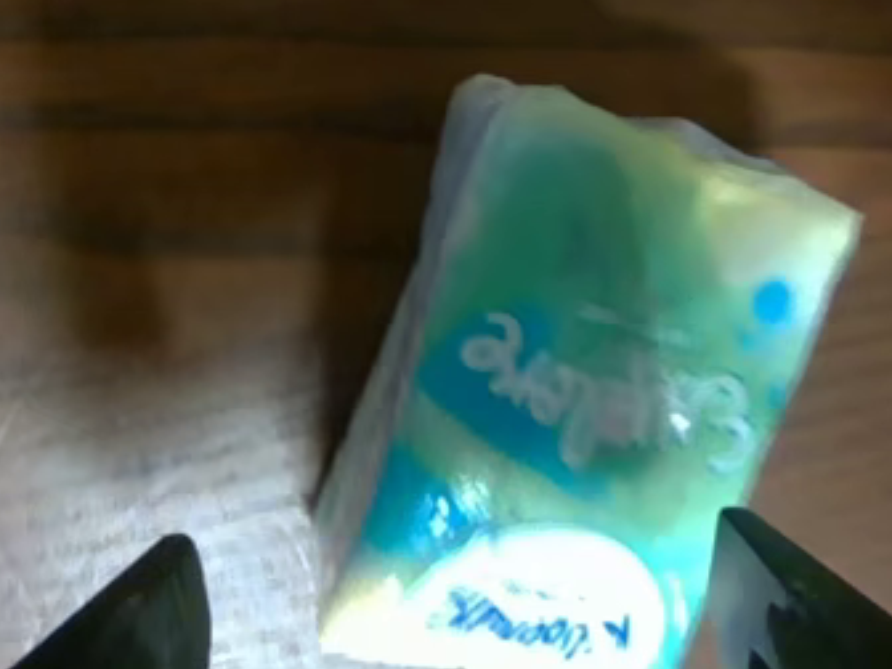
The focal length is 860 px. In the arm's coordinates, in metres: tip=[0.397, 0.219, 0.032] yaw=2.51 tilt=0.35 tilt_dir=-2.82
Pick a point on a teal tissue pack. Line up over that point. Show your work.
Teal tissue pack: pixel (601, 333)
Where the gripper would land: (422, 569)
Offset right in the image ≈ 0.022 m
Offset up in the image ≈ 0.028 m
Image right, in the arm's axes = (cos(yaw), sin(yaw)) = (cos(2.51), sin(2.51)) = (-0.807, 0.590)
Image up, in the arm's axes = (-sin(yaw), cos(yaw)) = (-0.590, -0.807)
Move = offset right · image right + offset up · image up = 0.022 · (-0.807, 0.590) + 0.028 · (-0.590, -0.807) = (-0.034, -0.010) m
New position = tip + move = (0.397, 0.219) + (-0.034, -0.010) = (0.363, 0.209) m
Distance to move = √((-0.034)² + (-0.010)²) = 0.035 m
Lined up to begin with (within 0.02 m)? 0.035 ≥ 0.02, so no
